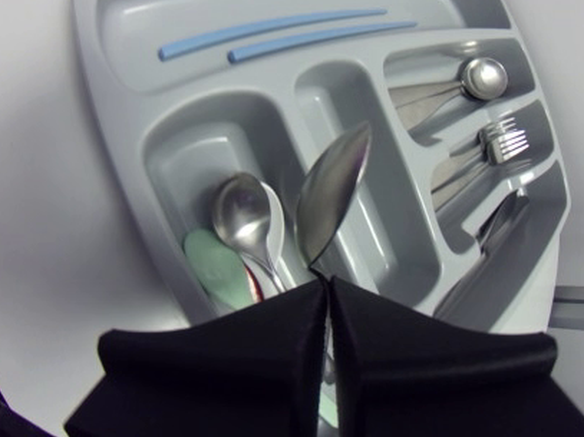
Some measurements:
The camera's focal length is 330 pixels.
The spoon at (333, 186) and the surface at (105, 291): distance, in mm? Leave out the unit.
108

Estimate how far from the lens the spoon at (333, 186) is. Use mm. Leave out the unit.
94

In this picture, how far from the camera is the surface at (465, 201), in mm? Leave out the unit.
225

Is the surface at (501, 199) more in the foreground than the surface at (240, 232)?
no

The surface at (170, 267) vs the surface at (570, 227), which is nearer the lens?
surface at (170, 267)

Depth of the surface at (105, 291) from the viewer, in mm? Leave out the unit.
125

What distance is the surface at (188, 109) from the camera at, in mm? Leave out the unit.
116

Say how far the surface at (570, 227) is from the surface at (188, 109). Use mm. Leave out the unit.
723

